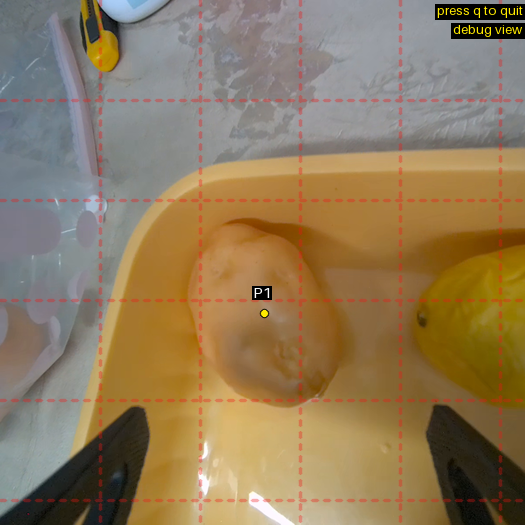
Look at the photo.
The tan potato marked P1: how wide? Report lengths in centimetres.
6.3 centimeters
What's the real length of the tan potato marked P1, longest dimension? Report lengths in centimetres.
9.1 centimeters
